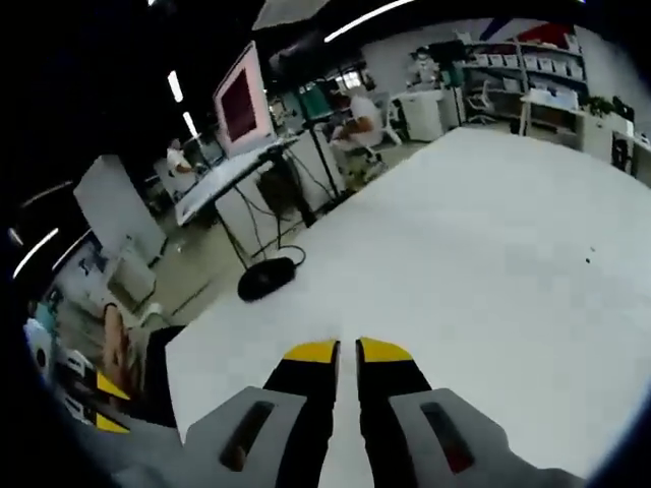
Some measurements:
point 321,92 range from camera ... 1.4 m.
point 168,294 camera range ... 2.0 m.
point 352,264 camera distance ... 0.3 m.
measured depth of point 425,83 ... 3.5 m.
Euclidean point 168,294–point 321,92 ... 2.8 m.
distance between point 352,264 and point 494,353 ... 0.2 m.
